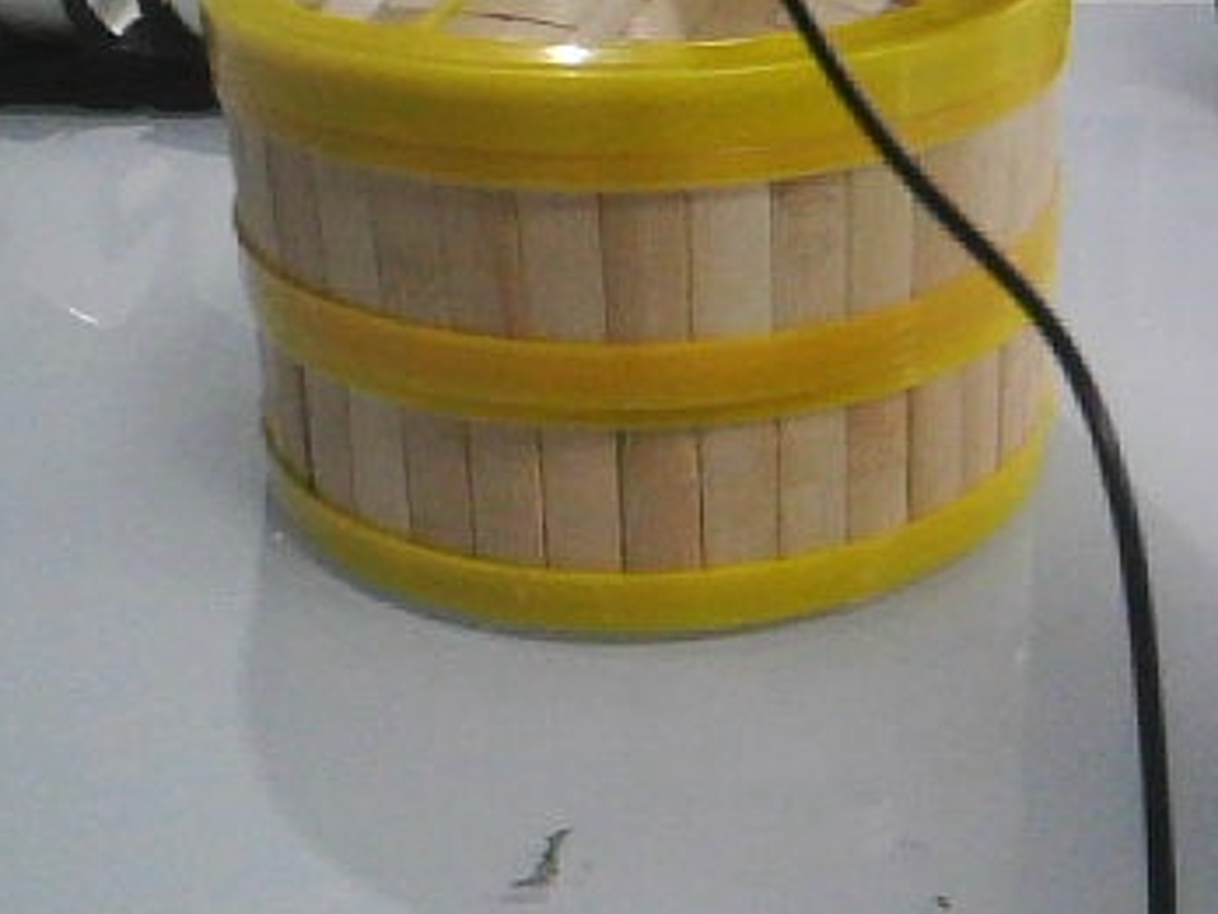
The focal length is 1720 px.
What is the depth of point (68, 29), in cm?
77.8
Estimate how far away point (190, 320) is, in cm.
57.6
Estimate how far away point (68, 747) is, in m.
0.37
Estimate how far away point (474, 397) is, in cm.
38.0
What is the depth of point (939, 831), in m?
0.35
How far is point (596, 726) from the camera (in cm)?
37.8
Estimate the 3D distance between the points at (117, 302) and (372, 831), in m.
0.30
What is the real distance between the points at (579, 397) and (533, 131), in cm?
6.1
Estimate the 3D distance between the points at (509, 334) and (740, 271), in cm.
5.2
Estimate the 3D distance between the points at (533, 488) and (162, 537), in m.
0.12
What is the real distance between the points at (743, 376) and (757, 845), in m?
0.10
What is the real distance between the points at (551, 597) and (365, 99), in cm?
12.1
